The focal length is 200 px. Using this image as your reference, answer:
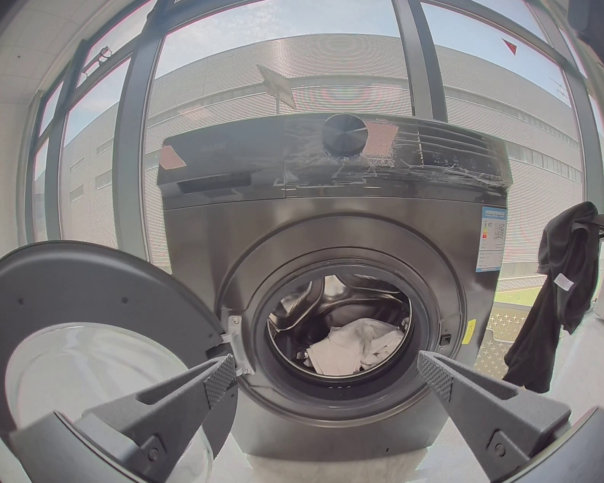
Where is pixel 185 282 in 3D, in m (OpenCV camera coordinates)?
(-0.202, 0.067, 0.312)

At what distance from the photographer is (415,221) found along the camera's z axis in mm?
256

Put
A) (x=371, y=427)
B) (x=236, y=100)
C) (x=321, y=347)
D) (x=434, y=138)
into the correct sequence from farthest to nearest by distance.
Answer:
(x=236, y=100) → (x=321, y=347) → (x=371, y=427) → (x=434, y=138)

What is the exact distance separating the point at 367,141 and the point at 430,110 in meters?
0.630

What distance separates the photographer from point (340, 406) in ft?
1.071

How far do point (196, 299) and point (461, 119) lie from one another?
1100 millimetres

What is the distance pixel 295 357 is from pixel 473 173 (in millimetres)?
603

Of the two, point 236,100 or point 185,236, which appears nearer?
point 185,236

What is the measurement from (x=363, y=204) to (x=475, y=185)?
0.601 feet

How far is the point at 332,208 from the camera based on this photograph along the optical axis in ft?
0.873

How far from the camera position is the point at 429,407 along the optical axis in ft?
1.007

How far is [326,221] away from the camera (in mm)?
272

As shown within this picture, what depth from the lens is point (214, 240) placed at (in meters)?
0.293

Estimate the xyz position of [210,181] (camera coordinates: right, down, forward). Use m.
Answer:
(-0.133, -0.087, 0.272)

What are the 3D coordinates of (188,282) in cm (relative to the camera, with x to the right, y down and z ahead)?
(-19.6, 6.6, 31.2)

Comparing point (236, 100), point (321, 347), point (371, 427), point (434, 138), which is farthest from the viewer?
point (236, 100)

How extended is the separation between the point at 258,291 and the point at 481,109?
117.3 centimetres

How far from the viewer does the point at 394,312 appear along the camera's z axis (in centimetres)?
60.1

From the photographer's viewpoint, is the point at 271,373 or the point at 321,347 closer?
the point at 271,373

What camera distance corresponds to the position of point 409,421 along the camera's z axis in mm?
317

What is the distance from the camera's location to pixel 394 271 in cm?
27.7

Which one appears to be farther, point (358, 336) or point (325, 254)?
point (358, 336)

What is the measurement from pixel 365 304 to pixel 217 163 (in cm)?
57.0
